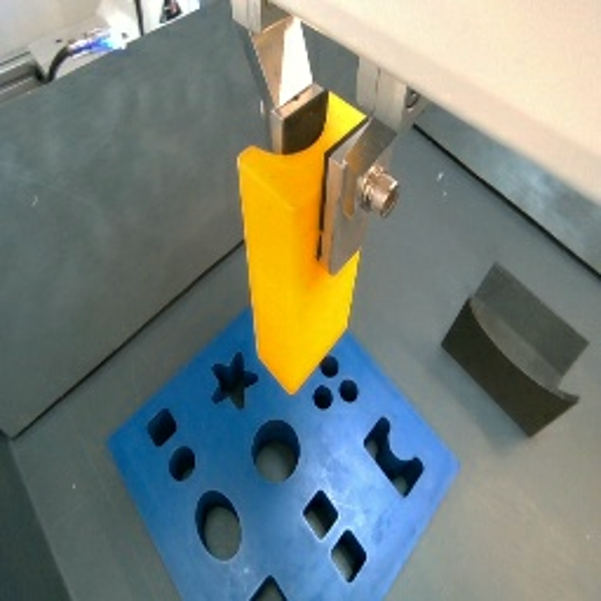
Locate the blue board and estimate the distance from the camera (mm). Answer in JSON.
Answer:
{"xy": [282, 458], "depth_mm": 375}

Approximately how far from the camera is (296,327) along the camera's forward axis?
16.5cm

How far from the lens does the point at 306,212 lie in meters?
0.13

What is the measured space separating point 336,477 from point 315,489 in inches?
0.81

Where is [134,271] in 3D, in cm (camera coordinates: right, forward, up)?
(-17.2, 39.8, 2.6)

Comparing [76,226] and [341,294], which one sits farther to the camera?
[76,226]

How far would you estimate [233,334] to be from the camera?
1.241 feet

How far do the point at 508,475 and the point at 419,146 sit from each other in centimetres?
39.1

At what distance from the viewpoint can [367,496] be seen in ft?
1.04

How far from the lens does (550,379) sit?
1.385 ft

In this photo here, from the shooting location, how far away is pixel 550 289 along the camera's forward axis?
48.7 centimetres

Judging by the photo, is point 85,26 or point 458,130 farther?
point 85,26

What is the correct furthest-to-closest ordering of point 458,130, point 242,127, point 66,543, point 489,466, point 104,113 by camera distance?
point 458,130 > point 242,127 > point 489,466 > point 66,543 > point 104,113

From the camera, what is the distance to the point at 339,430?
341 mm

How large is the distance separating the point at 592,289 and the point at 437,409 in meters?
0.28

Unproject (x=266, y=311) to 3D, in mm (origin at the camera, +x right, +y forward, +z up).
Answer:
(-13, 172, -3)

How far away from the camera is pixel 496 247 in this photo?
51.3 centimetres

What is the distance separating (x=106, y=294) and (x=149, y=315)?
0.183ft
